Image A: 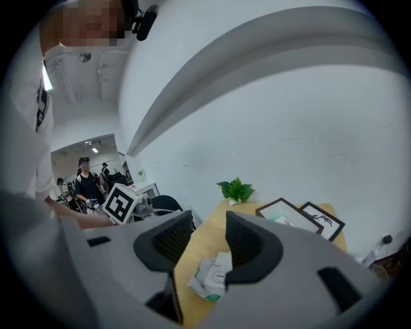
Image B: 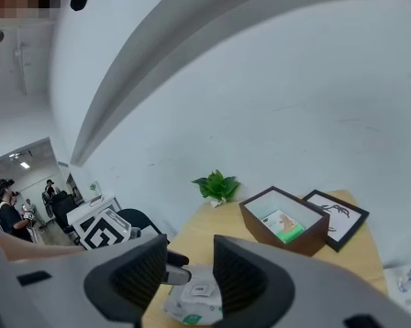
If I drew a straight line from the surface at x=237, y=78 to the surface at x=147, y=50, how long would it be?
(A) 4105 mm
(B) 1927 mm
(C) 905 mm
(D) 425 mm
D
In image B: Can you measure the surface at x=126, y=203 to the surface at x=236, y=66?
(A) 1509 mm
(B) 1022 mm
A
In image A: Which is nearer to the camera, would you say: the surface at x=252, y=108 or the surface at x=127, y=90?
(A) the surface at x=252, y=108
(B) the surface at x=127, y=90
A
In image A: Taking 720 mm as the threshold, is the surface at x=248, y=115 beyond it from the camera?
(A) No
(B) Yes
A
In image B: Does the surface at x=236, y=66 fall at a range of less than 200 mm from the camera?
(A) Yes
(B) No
B
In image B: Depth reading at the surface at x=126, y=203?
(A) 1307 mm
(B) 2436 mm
A
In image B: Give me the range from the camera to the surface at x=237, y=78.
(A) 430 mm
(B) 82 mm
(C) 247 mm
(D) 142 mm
A
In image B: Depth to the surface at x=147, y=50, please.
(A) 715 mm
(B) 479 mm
B
